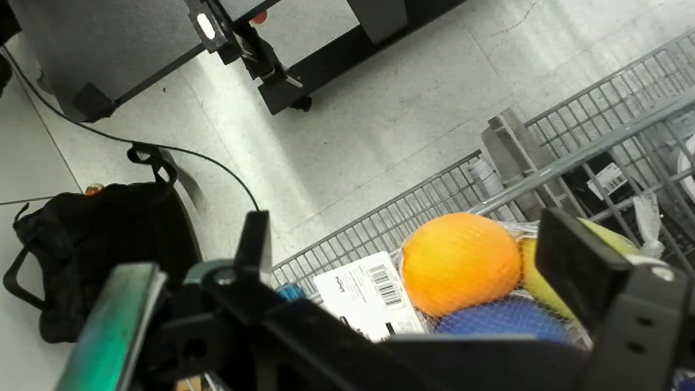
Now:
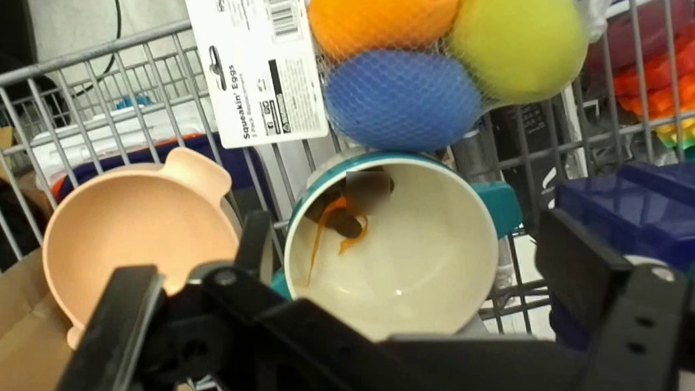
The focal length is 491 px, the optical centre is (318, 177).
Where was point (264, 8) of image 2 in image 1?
[373, 286]
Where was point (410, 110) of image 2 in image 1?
hidden
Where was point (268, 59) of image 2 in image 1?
[385, 322]
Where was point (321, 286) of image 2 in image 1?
out of view
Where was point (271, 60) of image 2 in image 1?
[387, 323]
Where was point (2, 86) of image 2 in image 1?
hidden
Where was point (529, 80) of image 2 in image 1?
hidden
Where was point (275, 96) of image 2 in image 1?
hidden
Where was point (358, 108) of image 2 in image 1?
hidden
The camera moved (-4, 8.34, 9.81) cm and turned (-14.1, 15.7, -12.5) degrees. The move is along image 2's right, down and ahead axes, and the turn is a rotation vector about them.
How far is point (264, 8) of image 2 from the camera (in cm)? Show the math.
Same point in image 1: (373, 286)
Lens distortion: small
With the camera's turn undone = (373, 286) rotated by (14.1, -15.7, 12.5) degrees = (227, 159)
Shift in y = 159 - 8 = 151 px
Pixels from centre = 159 - 177 = -18 px
Depth = (focal length × move down - pixels from centre × move ahead) / shift = (491 × 8.34 - (-18) × 9.81) / 151 = (4094.94 - (-176.58)) / 151 = 4271.52 / 151 = 28.3 cm
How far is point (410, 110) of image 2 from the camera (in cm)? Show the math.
Same point in image 1: hidden, so can't triangulate
Depth ≈ 26.1 cm
